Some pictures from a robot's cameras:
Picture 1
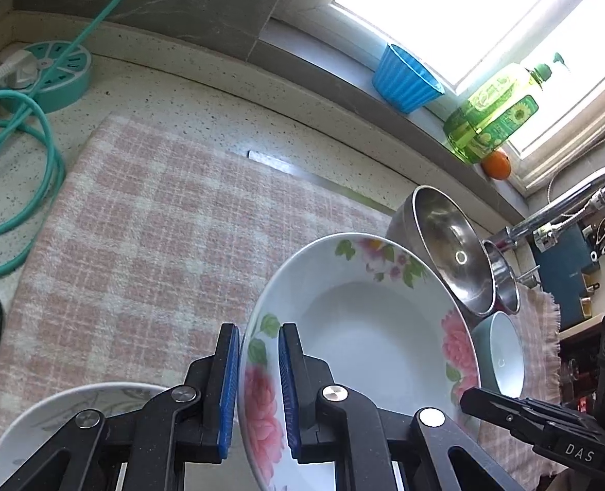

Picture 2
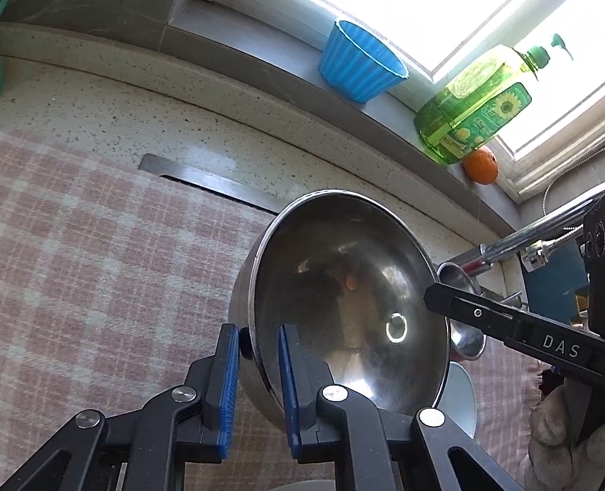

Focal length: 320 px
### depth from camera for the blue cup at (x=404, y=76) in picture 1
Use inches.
15.0

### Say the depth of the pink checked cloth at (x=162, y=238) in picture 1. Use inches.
8.2

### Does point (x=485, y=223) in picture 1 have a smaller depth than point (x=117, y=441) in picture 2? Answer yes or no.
no

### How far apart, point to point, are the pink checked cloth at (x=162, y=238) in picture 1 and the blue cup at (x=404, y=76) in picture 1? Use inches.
14.9

